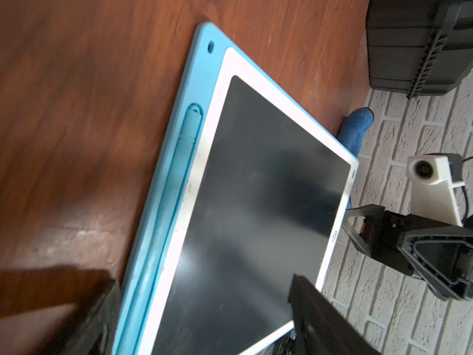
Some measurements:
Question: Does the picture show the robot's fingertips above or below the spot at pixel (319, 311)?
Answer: Above

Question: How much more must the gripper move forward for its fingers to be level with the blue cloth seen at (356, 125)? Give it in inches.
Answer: 12.8 in

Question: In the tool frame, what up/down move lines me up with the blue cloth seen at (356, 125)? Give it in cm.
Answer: Down: 6.0 cm

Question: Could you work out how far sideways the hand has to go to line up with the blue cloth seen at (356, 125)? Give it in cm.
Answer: Right: 26.2 cm

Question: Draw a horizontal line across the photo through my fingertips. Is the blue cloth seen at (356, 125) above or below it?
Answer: Above

